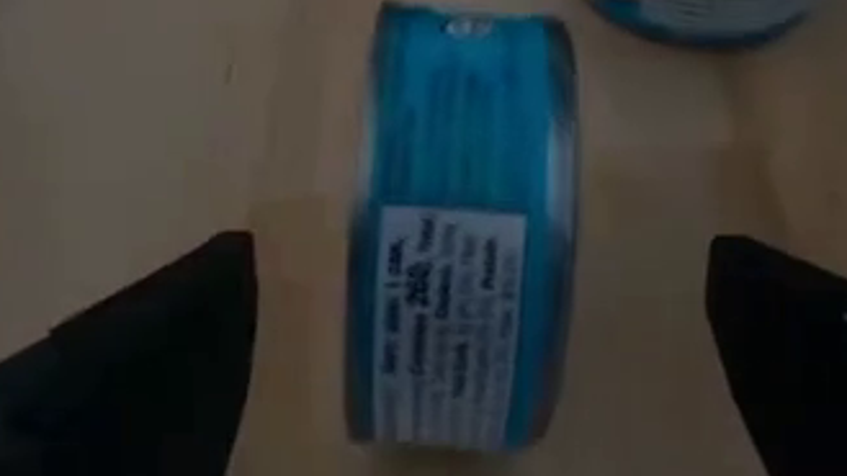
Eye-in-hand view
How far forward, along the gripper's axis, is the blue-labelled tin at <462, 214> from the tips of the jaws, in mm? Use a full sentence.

The approach-axis offset between the TCP and the blue-labelled tin at <462, 214> is 18 millimeters.

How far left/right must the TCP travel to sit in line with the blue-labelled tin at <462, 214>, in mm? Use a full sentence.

The off-center distance of the blue-labelled tin at <462, 214> from the gripper centerline is 4 millimeters left.

